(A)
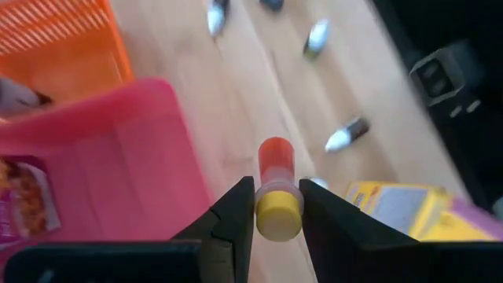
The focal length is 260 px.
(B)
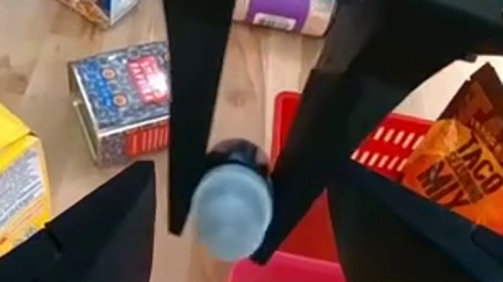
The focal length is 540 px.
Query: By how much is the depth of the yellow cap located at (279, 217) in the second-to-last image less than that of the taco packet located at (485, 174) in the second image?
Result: 22 centimetres
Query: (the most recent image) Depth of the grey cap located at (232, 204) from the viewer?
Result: approx. 11 centimetres
